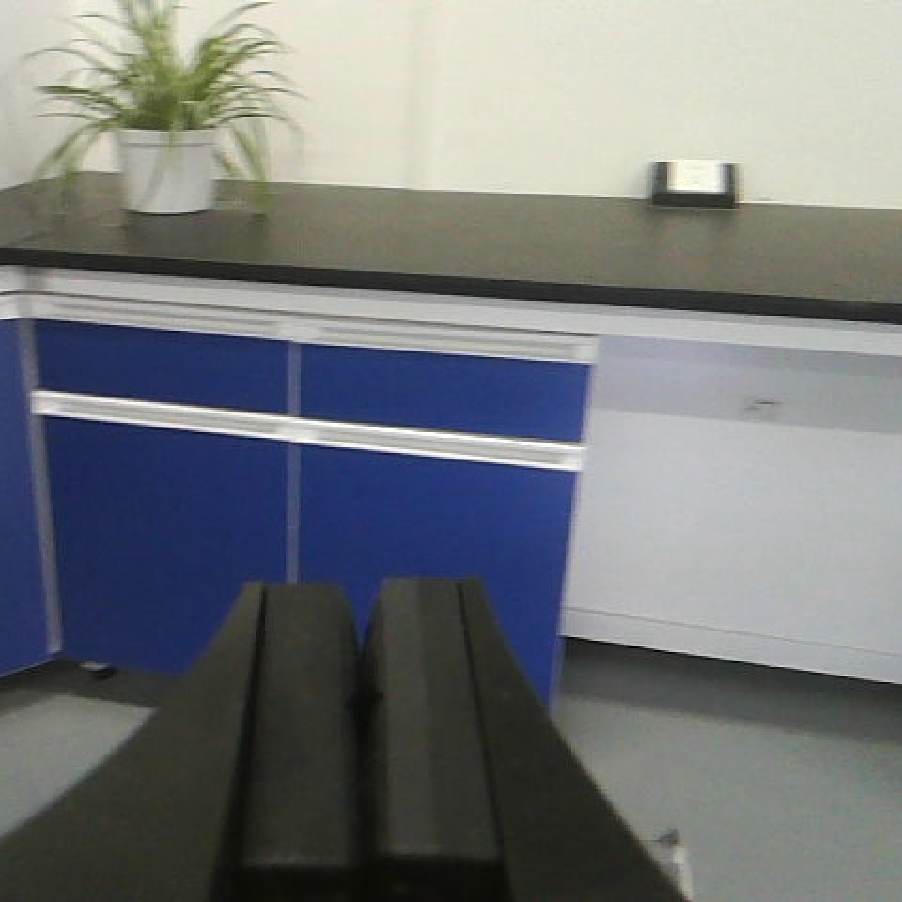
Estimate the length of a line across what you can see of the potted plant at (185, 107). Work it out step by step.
True span ≈ 43.7 cm
Edges: (49, 107), (279, 107)
Span in the image = 279 - 49 = 230 px
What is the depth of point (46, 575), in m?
1.445
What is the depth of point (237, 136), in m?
1.646
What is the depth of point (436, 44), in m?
1.723
